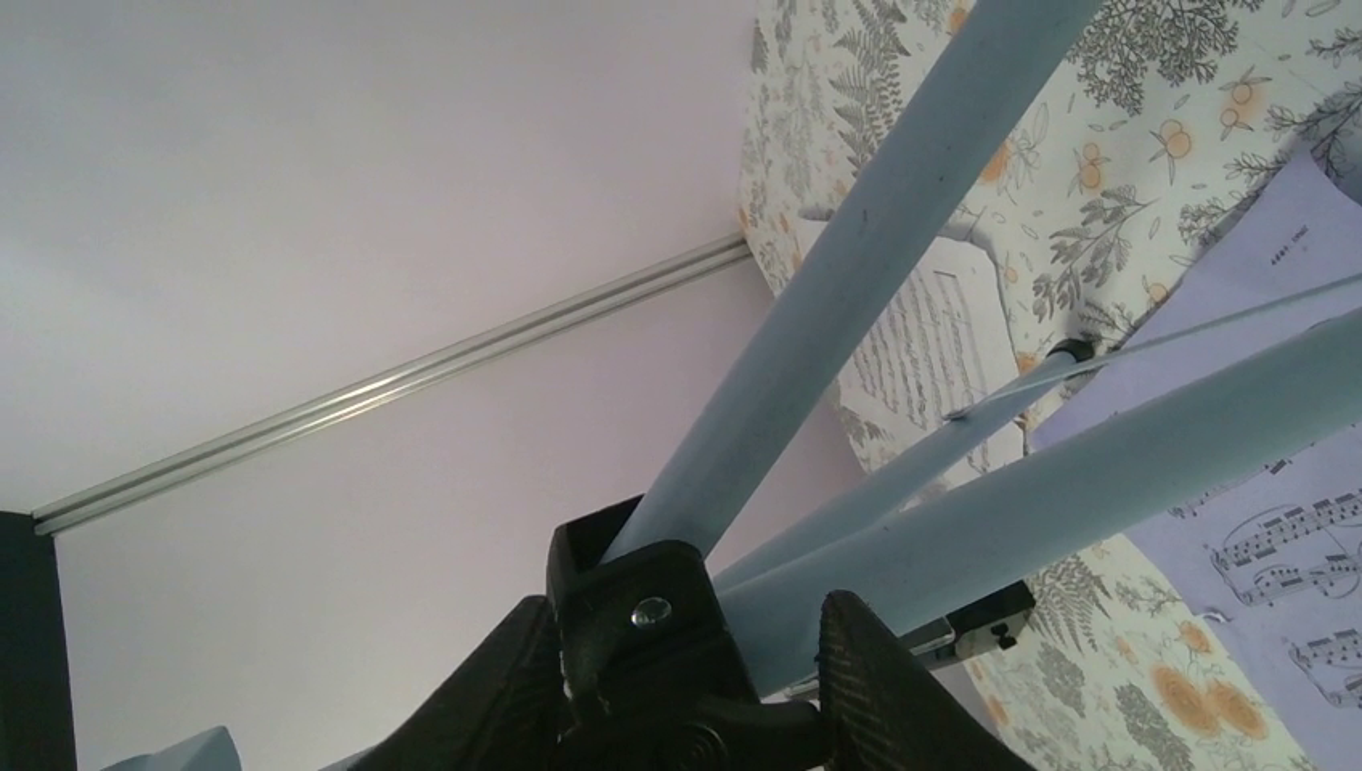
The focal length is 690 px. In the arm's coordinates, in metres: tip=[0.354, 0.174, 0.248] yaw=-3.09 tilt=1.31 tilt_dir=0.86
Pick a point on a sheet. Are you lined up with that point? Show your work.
Sheet: at (1255, 545)
Going straight down, the gripper lands at: (697, 636)
Error right in the picture ≈ 0.048 m
Error up in the picture ≈ -0.214 m (measured in the arm's xy plane; from this camera angle, the point appears above the landing spot)
Picture right, in the arm's axes = (cos(yaw), sin(yaw)) = (cos(-3.09), sin(-3.09)) = (-0.999, -0.052)
Picture up, in the arm's axes = (-sin(yaw), cos(yaw)) = (0.052, -0.999)
Move = error right × picture right + error up × picture up = 0.048 × (-0.999, -0.052) + (-0.214) × (0.052, -0.999) = (-0.059, 0.211) m
Goal = tip + move = (0.354, 0.174) + (-0.059, 0.211) = (0.295, 0.385) m
Distance to move = √((-0.059)² + 0.211²) = 0.219 m
Lined up (within 0.02 m)? 0.219 ≥ 0.02, so no
